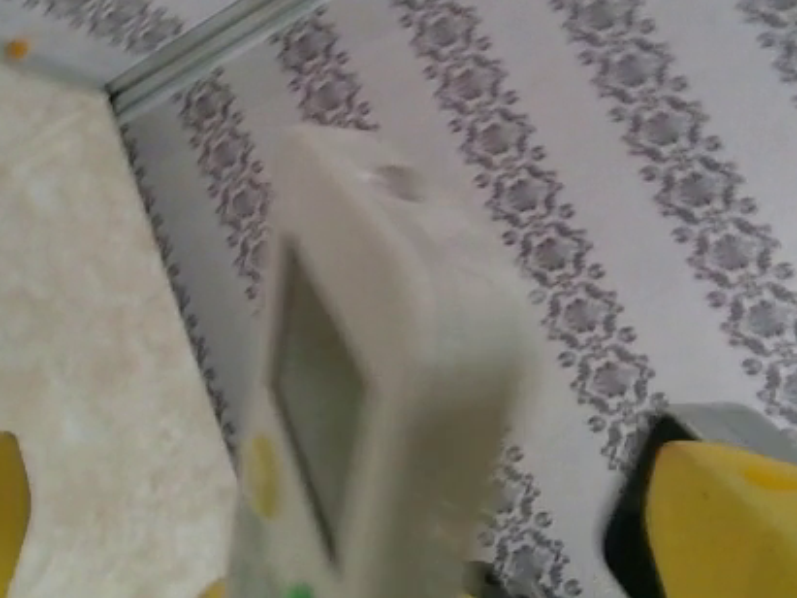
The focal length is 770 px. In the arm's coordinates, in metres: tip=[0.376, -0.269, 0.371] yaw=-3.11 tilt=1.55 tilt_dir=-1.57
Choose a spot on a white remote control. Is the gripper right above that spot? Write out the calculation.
White remote control: at (390, 365)
Where the gripper would land: (320, 482)
Offset right in the image ≈ -0.019 m, ignoring height (the point only appears right of the landing spot because of the viewpoint)
Offset up in the image ≈ -0.010 m, ignoring height (the point only appears above the landing spot because of the viewpoint)
Image right, in the arm's axes = (cos(yaw), sin(yaw)) = (cos(-3.11), sin(-3.11)) = (-1.000, -0.032)
Image up, in the arm's axes = (-sin(yaw), cos(yaw)) = (0.032, -1.000)
Move = offset right * image right + offset up * image up = -0.019 * (-1.000, -0.032) + (-0.010) * (0.032, -1.000) = (0.019, 0.011) m
New position = tip + move = (0.376, -0.269) + (0.019, 0.011) = (0.395, -0.258) m
Length of the move = sqrt(0.019^2 + 0.011^2) = 0.022 m
Lined up (within 0.02 m)? 0.022 >= 0.02, so no
